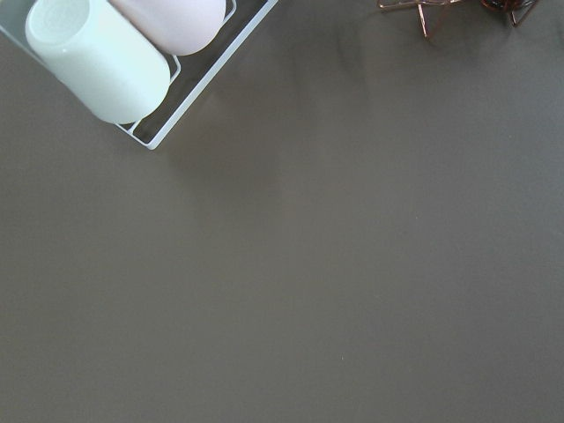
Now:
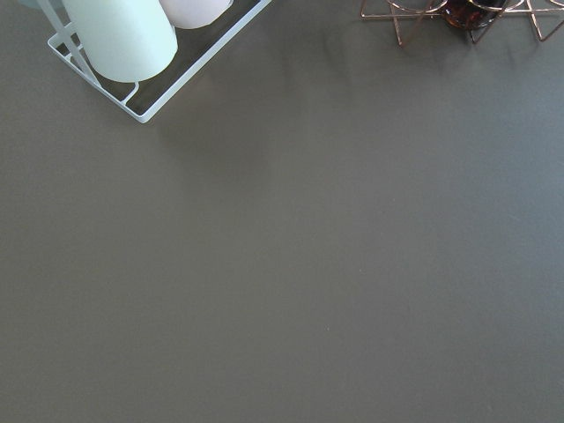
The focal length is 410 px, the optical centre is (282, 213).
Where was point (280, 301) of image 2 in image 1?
[261, 364]
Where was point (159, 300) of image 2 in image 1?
[142, 368]
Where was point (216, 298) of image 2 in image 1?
[196, 363]
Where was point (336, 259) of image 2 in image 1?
[317, 316]
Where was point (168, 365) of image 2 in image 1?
out of view
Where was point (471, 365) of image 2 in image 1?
out of view
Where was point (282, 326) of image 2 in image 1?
[263, 390]
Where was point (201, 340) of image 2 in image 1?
[184, 406]
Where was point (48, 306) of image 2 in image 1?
[42, 377]
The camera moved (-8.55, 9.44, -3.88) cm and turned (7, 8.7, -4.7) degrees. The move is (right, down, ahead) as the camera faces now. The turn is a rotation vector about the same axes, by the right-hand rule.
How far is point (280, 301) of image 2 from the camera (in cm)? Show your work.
Match in image 1: (261, 364)
Lens distortion: small
Corrected for the turn = (261, 364) rotated by (-7, -8.7, 4.7) degrees = (179, 423)
Disparity in y = 423 − 301 = 122 px
Pixels from centre = 423 − 213 = 210 px
Depth = (focal length × move down − pixels from centre × move ahead) / disparity = (410 × 9.44 − 210 × (-3.88)) / 122 = (3870.4 − (-814.8)) / 122 = 4685.2 / 122 = 38.4 cm
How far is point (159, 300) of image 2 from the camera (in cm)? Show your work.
Match in image 1: (142, 368)
Lens distortion: small
Corrected for the turn = (142, 368) rotated by (-7, -8.7, 4.7) degrees = (41, 426)
Disparity in y = 426 − 300 = 126 px
Pixels from centre = 426 − 213 = 213 px
Depth = (focal length × move down − pixels from centre × move ahead) / disparity = (410 × 9.44 − 213 × (-3.88)) / 126 = (3870.4 − (-826.44)) / 126 = 4696.84 / 126 = 37.3 cm
